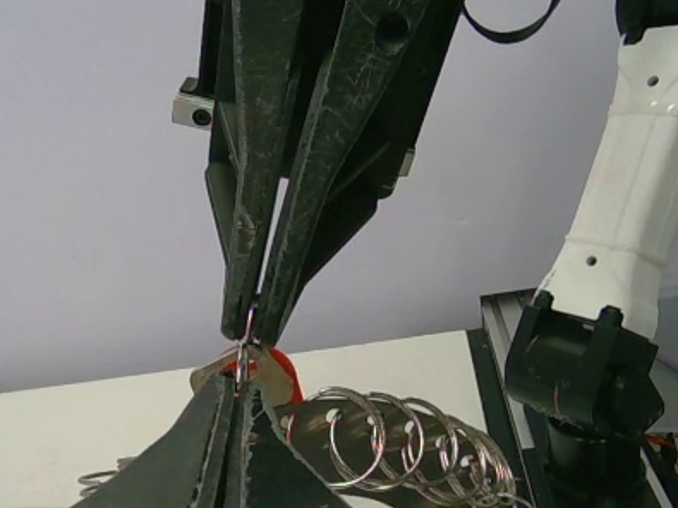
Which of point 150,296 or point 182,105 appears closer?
point 182,105

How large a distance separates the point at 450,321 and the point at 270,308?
67.3cm

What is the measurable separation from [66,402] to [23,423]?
54 mm

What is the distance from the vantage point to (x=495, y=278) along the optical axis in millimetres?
789

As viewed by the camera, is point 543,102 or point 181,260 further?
point 181,260

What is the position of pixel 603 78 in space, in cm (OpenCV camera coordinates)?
(25.3, -16.8, 70.1)

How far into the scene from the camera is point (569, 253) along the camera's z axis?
0.46 m

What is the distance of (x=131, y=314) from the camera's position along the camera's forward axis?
82.7cm

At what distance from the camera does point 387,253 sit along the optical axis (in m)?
0.78

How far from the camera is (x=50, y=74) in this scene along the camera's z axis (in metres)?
0.71

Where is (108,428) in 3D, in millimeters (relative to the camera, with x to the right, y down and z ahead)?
(-252, 190, 703)

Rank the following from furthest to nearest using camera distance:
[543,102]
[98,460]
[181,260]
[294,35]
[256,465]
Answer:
[181,260] > [543,102] > [98,460] > [294,35] > [256,465]

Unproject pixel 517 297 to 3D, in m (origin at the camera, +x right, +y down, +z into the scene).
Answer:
(0.200, 0.051, 0.792)

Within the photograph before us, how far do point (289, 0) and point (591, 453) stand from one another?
0.42 m

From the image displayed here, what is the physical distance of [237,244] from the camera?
0.525 feet

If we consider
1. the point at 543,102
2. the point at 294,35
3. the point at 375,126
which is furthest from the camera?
the point at 543,102

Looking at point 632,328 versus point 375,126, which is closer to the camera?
point 375,126

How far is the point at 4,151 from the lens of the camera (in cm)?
74.9

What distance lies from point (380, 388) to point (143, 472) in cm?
60.8

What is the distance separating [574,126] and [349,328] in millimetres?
327

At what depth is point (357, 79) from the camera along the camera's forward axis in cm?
16.5

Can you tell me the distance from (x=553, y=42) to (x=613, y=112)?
0.854 feet

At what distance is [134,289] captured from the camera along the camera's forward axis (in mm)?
813
